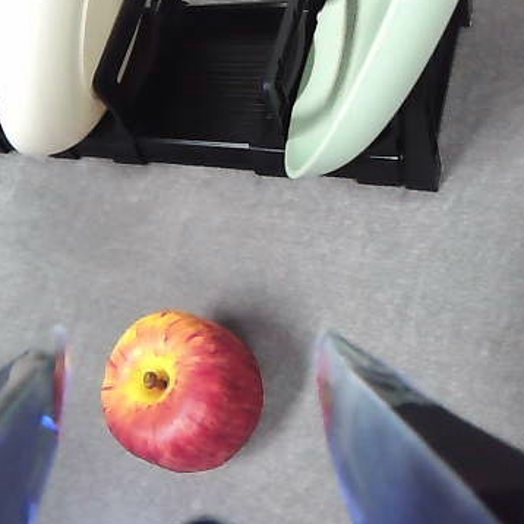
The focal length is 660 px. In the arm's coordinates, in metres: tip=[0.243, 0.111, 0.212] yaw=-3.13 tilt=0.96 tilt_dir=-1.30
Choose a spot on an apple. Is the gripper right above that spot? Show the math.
Apple: pixel (183, 390)
Where the gripper would land: (343, 502)
Error right in the image: about -0.052 m
Error up in the image: about 0.036 m
Image right, in the arm's axes = (cos(yaw), sin(yaw)) = (cos(-3.13), sin(-3.13)) = (-1.000, -0.012)
Image up, in the arm's axes = (-sin(yaw), cos(yaw)) = (0.012, -1.000)
Move = error right * image right + error up * image up = -0.052 * (-1.000, -0.012) + 0.036 * (0.012, -1.000) = (0.052, -0.035) m
Goal = tip + move = (0.243, 0.111) + (0.052, -0.035) = (0.295, 0.076) m
Length of the move = sqrt(0.052^2 + (-0.035)^2) = 0.063 m
Lined up (within 0.02 m)? 0.063 >= 0.02, so no
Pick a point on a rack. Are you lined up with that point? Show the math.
Rack: pixel (212, 79)
Where the gripper would land: (343, 502)
Error right in the image: about -0.053 m
Error up in the image: about 0.251 m
Image right, in the arm's axes = (cos(yaw), sin(yaw)) = (cos(-3.13), sin(-3.13)) = (-1.000, -0.012)
Image up, in the arm's axes = (-sin(yaw), cos(yaw)) = (0.012, -1.000)
Move = error right * image right + error up * image up = -0.053 * (-1.000, -0.012) + 0.251 * (0.012, -1.000) = (0.056, -0.250) m
Goal = tip + move = (0.243, 0.111) + (0.056, -0.250) = (0.299, -0.139) m
Length of the move = sqrt(0.056^2 + (-0.250)^2) = 0.256 m
Lined up (within 0.02 m)? 0.256 >= 0.02, so no
